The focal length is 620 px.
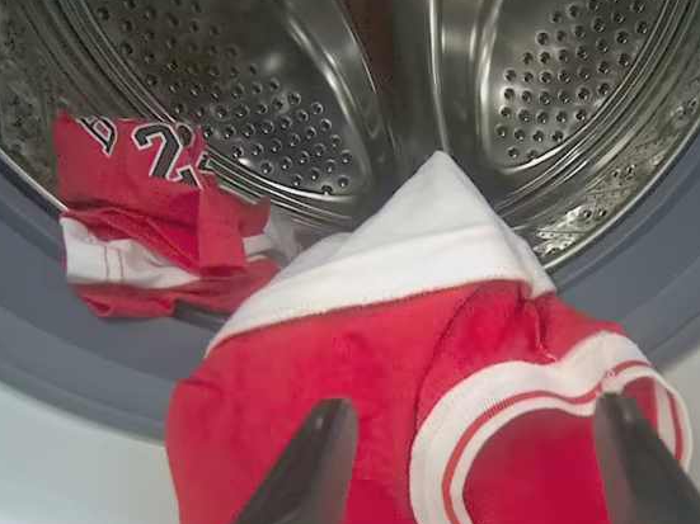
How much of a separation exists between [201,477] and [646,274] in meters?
0.169

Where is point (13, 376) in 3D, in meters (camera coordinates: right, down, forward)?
(-0.116, 0.041, 0.237)

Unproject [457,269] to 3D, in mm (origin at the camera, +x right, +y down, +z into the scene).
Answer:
(37, 3, 211)

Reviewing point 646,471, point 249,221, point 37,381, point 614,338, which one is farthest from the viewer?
point 249,221

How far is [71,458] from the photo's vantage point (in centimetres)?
25.2

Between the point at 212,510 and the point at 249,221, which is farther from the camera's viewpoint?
the point at 249,221

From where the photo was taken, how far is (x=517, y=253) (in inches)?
8.14

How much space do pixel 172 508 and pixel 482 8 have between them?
40.6 cm

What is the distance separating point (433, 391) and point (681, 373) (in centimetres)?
9.2

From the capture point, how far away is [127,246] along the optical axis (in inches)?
10.64

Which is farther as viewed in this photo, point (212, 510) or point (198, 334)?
point (198, 334)

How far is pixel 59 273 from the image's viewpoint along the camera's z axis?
0.263 m

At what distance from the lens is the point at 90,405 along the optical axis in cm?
24.1

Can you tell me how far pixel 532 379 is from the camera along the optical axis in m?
0.180

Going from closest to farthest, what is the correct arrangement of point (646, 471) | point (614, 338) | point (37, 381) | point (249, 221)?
point (646, 471) < point (614, 338) < point (37, 381) < point (249, 221)

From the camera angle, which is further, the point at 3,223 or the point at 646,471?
the point at 3,223

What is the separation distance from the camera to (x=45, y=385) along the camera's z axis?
239 millimetres

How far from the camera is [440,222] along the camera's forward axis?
0.227 meters

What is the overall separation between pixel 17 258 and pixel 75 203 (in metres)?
0.045

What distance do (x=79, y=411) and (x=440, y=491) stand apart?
0.460 feet

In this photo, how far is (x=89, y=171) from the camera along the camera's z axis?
0.942 ft

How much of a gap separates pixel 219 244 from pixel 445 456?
0.142m

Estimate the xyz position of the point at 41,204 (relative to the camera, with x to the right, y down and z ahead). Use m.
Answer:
(-0.124, -0.021, 0.286)
